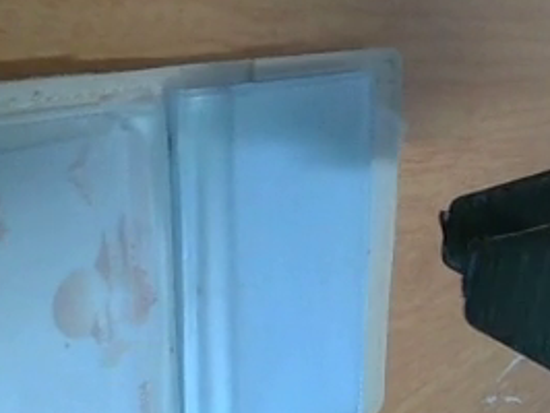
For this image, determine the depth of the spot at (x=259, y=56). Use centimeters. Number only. 18
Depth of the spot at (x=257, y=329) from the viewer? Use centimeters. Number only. 18
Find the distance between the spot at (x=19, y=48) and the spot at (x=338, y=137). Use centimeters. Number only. 9
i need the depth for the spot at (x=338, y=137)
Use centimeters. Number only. 20
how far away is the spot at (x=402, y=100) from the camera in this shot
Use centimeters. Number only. 23
